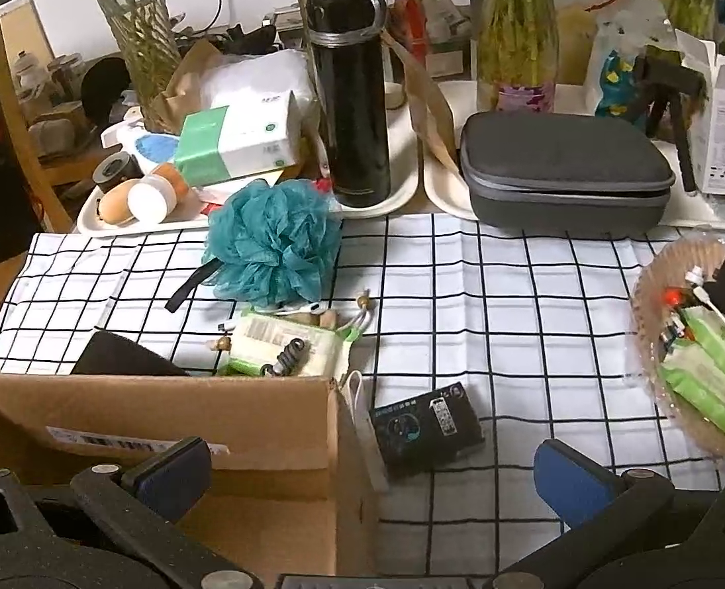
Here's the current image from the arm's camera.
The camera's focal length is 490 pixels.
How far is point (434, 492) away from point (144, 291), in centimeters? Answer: The vector from point (434, 492) to point (144, 291) has a length of 35.6 centimeters.
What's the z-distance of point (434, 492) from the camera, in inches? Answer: In this image, the depth of point (434, 492) is roughly 12.9 inches.
